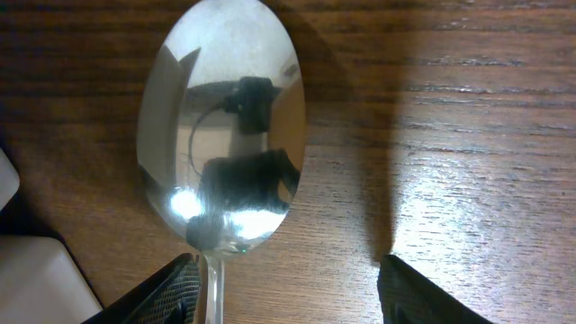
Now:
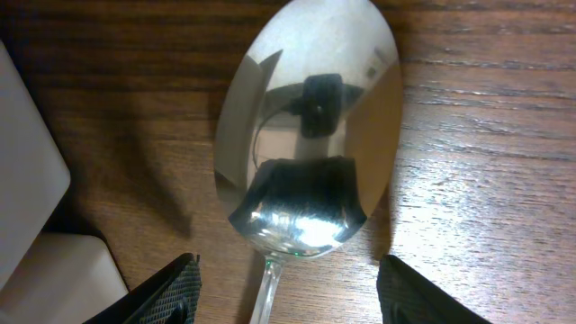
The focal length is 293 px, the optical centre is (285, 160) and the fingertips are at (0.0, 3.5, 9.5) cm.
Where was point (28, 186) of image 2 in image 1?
out of view
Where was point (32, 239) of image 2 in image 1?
out of view
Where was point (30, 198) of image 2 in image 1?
out of view
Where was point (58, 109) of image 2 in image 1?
[0, 115]
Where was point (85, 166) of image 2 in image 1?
[34, 169]
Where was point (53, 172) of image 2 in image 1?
[3, 174]
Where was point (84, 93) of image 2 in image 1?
[21, 99]
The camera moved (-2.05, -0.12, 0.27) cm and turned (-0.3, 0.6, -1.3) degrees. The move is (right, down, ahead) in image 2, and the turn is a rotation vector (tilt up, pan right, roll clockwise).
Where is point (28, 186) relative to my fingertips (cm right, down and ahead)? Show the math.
In image 1: out of view, so can't triangulate
Estimated depth ≈ 7.6 cm
Right of the camera = (x - centre x) * depth / focal length = (28 - 285) * 7.6 / 293 = -6.7 cm
Down from the camera = (y - centre y) * depth / focal length = (186 - 160) * 7.6 / 293 = 0.7 cm
From the fingertips = (right, down, depth) - fingertips = (-6.7, 0.7, 7.6) - (0.0, 3.5, 9.5) = (-6.7, -2.8, -1.9) cm
Between the fingers? no
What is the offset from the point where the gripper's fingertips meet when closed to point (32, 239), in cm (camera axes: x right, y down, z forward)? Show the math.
In image 1: out of view, so can't triangulate
Estimated depth ≈ 7.9 cm
Right of the camera = (x - centre x) * depth / focal length = (32 - 285) * 7.9 / 293 = -6.8 cm
Down from the camera = (y - centre y) * depth / focal length = (239 - 160) * 7.9 / 293 = 2.1 cm
From the fingertips = (right, down, depth) - fingertips = (-6.8, 2.1, 7.9) - (0.0, 3.5, 9.5) = (-6.8, -1.4, -1.6) cm
Between the fingers? no
